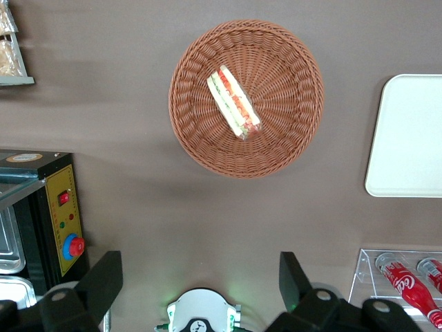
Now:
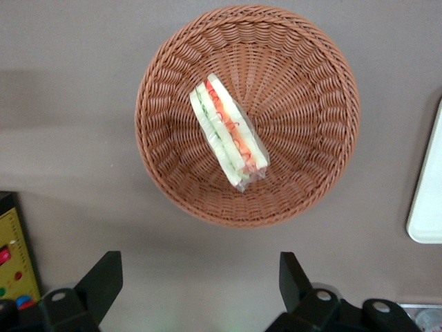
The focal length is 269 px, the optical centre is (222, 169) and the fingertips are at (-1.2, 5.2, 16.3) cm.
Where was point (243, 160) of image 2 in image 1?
[244, 119]
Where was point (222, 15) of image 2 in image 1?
[231, 26]
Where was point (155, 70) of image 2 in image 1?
[185, 61]
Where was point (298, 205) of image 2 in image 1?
[282, 160]
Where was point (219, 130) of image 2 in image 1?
[227, 101]
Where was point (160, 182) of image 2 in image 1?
[184, 142]
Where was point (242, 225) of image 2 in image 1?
[241, 176]
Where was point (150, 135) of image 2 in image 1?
[178, 107]
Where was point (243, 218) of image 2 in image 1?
[242, 171]
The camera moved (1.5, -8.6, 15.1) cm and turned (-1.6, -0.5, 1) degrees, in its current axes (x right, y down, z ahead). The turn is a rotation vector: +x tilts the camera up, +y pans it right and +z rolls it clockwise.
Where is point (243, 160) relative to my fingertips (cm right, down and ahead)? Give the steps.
Match in image 1: (244, 119)
Lens distortion: small
Corrected for the turn = (244, 119) rotated by (1.6, 0.5, -1) degrees = (246, 111)
Shift in y = 111 - 160 = -49 px
Pixels from centre = 111 - 169 = -58 px
Depth = (focal length × move down - pixels from centre × move ahead) / shift = (269 × (-8.6) - (-58) × 15.1) / (-49) = (-2313.4 - (-875.8)) / (-49) = -1437.6 / (-49) = 29.3 cm
Right of the camera = (x - centre x) × depth / focal length = (243 - 222) × 29.3 / 269 = 2.3 cm
Down from the camera = (y - centre y) × depth / focal length = (160 - 169) × 29.3 / 269 = -1.0 cm
Offset = (right, down, depth) - fingertips = (2.3, -1.0, 29.3) - (-1.2, 5.2, 16.3) = (3.5, -6.2, 13.0) cm
If I closed now, would that point be between the fingertips? no
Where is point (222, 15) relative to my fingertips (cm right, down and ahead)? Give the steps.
Match in image 1: (231, 26)
Lens distortion: small
Corrected for the turn = (231, 26) rotated by (1.6, 0.5, -1) degrees = (231, 16)
Shift in x = 231 - 222 = 9 px, too small to triangulate
Estimated depth ≈ 30.5 cm
Right of the camera = (x - centre x) × depth / focal length = (222 - 222) × 30.5 / 269 = 0.0 cm
Down from the camera = (y - centre y) × depth / focal length = (15 - 169) × 30.5 / 269 = -17.5 cm
Offset = (right, down, depth) - fingertips = (0.0, -17.5, 30.5) - (-1.2, 5.2, 16.3) = (1.2, -22.7, 14.2) cm
If I closed now, would that point be between the fingertips? no
